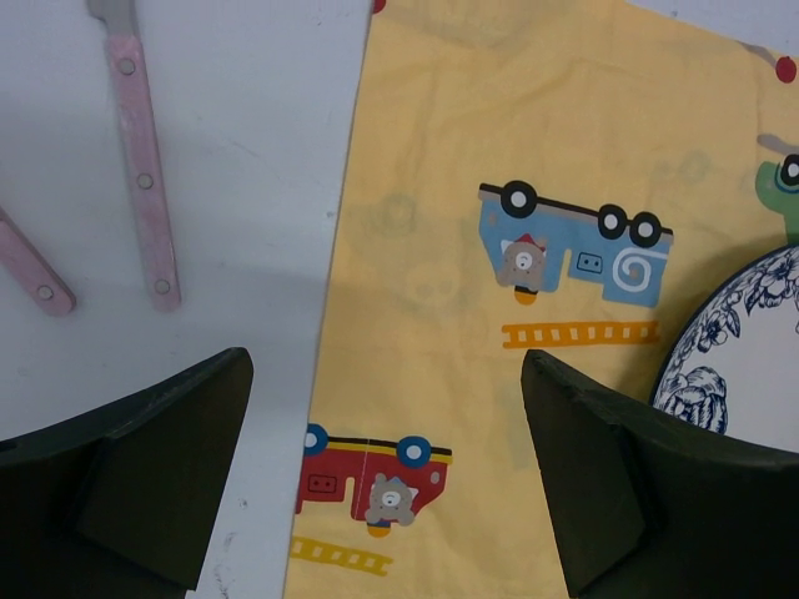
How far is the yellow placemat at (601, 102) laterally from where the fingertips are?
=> right by 10.6 cm
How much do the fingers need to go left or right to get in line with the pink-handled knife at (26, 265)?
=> left by 15.5 cm
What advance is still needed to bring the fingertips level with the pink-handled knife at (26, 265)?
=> 6.2 cm
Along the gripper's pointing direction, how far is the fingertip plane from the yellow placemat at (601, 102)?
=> 15.2 cm
